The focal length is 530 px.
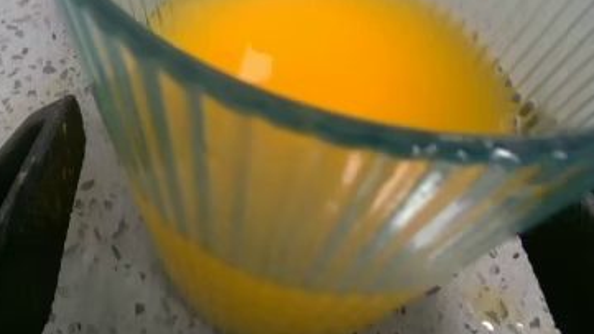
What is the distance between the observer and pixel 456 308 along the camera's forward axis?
0.147m

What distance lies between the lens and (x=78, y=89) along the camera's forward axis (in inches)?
6.33

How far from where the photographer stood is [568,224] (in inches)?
3.76

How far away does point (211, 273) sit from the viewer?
87mm

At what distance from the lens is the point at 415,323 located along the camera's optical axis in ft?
0.469

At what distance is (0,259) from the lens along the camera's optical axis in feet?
0.246

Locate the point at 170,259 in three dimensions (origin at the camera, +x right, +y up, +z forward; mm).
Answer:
(-26, -19, 109)

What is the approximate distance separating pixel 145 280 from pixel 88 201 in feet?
0.094

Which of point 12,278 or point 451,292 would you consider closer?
point 12,278

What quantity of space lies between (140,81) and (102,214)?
0.108 metres

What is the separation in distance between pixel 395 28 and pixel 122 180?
86 millimetres

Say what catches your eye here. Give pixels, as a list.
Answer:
- cup [384, 117]

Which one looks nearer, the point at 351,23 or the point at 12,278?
the point at 12,278

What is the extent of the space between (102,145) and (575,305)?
0.123 metres

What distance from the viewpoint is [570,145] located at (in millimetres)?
43

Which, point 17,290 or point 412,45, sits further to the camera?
point 412,45

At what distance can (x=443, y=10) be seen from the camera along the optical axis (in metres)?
0.111

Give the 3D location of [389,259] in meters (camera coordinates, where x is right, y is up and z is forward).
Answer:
(0.010, -0.010, 0.063)
